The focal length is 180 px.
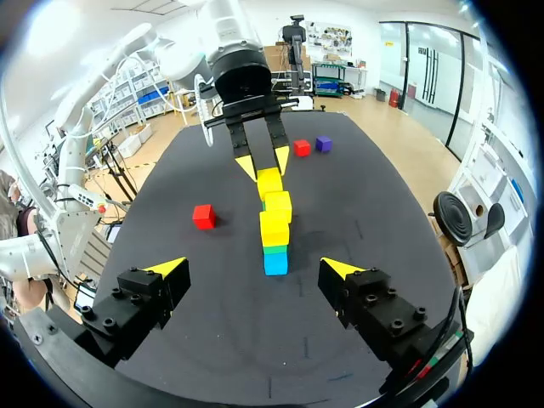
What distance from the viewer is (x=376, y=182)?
1.119 feet

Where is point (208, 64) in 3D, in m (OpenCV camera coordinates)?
(-0.083, -0.213, 0.219)

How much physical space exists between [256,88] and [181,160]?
0.360 metres

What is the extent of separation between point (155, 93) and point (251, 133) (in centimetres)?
445.7

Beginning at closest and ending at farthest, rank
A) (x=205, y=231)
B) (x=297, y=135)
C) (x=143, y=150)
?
(x=205, y=231)
(x=297, y=135)
(x=143, y=150)

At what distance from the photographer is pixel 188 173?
42.7cm

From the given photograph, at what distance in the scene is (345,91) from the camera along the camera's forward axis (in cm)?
342.8

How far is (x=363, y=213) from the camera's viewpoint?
28.9 cm

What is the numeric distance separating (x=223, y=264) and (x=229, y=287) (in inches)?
1.51

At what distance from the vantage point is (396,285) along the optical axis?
18.7 centimetres

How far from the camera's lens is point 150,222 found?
1.075 ft

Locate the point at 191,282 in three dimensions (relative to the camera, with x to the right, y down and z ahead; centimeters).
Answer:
(-10.4, 12.8, 23.6)

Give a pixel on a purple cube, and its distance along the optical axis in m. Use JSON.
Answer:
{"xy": [323, 144], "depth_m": 0.419}

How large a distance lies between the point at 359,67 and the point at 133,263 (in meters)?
5.188

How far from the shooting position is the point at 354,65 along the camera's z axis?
315.5 cm

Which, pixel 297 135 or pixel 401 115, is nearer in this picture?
pixel 297 135

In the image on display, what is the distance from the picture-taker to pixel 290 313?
0.195m

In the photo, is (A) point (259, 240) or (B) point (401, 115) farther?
(B) point (401, 115)
